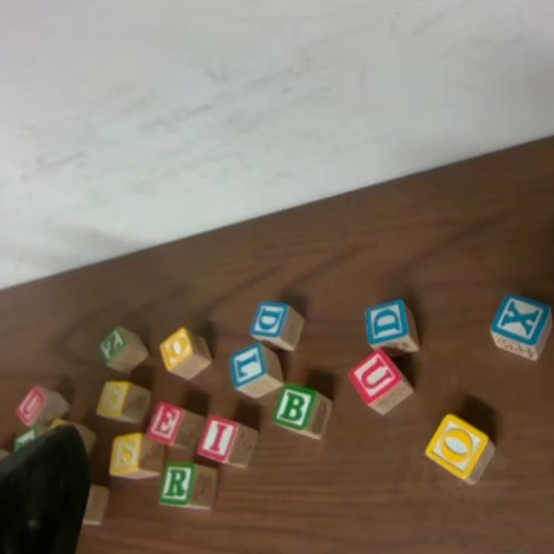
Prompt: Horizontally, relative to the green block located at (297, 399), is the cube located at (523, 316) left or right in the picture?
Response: right

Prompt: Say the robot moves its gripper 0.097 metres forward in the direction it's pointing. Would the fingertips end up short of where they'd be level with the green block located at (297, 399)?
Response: Yes

